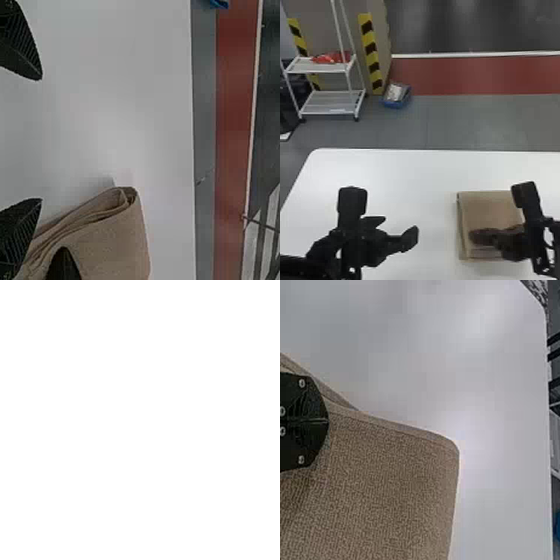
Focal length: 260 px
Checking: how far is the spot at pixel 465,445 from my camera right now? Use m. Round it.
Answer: Roughly 0.33 m.
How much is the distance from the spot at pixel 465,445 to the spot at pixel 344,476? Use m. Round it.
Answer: Roughly 0.17 m.
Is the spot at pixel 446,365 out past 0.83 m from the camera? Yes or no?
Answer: No.
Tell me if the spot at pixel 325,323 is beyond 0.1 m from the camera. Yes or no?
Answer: Yes.
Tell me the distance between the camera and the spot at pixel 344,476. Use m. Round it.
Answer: Roughly 0.20 m.
